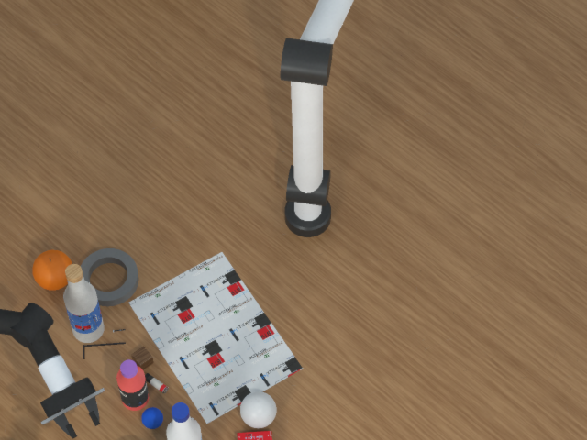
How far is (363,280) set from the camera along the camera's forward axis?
294.8 centimetres

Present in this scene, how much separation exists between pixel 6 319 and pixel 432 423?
799 millimetres

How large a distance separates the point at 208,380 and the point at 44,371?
35.8 centimetres

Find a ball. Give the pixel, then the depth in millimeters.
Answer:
(258, 410), 2740 millimeters

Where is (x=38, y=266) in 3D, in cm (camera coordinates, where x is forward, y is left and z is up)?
(288.8, 48.6, -8.8)

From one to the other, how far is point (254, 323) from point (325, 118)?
0.492 m

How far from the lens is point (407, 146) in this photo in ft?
10.187

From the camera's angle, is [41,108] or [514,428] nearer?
[514,428]

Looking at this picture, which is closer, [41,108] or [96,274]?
[96,274]

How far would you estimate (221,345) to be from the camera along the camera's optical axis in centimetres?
287.6

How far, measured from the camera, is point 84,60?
10.539ft

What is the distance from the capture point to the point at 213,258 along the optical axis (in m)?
2.971

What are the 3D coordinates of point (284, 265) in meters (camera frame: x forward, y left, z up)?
(2.964, 0.017, -0.089)

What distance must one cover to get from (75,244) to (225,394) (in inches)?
17.36

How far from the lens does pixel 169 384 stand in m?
2.835

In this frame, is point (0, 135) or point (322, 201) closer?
point (322, 201)

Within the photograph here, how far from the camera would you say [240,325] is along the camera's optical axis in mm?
2897

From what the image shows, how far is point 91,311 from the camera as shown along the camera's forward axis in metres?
2.781
